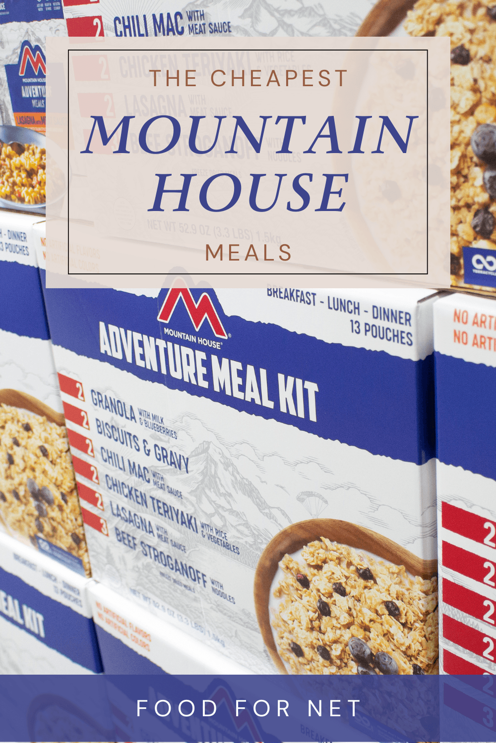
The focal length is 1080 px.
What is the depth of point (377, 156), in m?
0.622
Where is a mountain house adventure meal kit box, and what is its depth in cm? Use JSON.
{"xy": [259, 466], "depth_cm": 74.3}
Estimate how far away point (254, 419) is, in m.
0.731
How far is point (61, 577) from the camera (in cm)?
97.4
